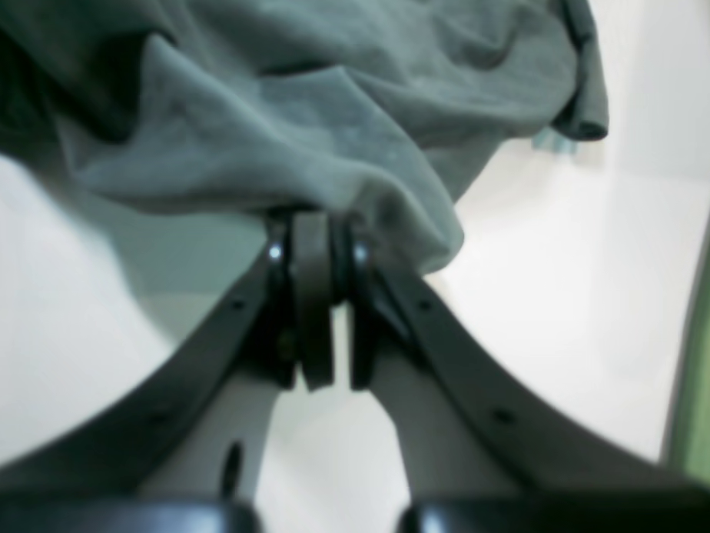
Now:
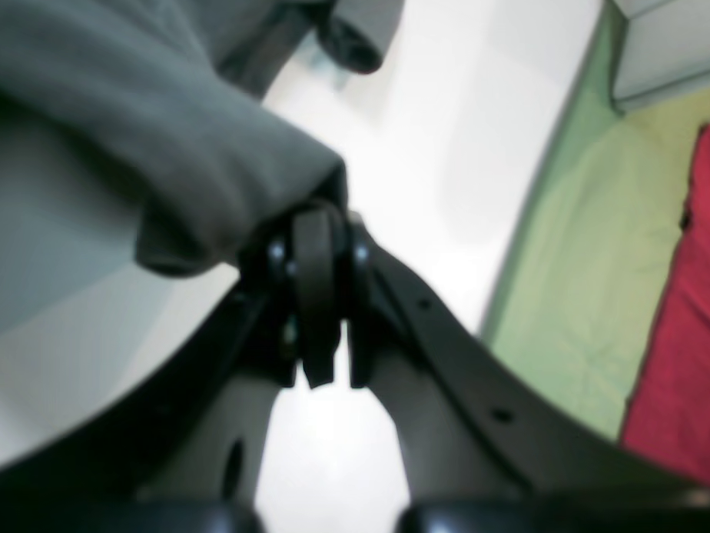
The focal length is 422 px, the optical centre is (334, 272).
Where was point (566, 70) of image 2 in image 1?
[704, 167]
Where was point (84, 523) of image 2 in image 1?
on the gripper
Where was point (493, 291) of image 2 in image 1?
[663, 423]
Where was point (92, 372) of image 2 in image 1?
out of view
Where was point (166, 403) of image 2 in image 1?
on the gripper
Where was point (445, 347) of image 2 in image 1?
on the gripper
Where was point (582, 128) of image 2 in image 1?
out of view
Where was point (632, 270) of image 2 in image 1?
out of view
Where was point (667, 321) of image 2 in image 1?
out of view
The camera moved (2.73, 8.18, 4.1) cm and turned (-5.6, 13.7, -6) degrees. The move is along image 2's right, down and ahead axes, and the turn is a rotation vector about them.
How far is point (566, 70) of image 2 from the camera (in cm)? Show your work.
In image 1: (704, 167)
Lens distortion: small
Without the rotation = (704, 167) rotated by (5.6, -13.7, 6) degrees = (569, 172)
Parallax in y = 172 - 70 = 102 px
Pixels from centre = 172 - 272 = -100 px
Depth = (focal length * move down - pixels from centre * move ahead) / parallax = (422 * 8.18 - (-100) * 4.1) / 102 = (3451.96 - (-410)) / 102 = 3861.96 / 102 = 37.9 cm
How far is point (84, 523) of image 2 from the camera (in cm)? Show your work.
In image 1: it moves with the camera, so can't triangulate
Depth: about 3.6 cm
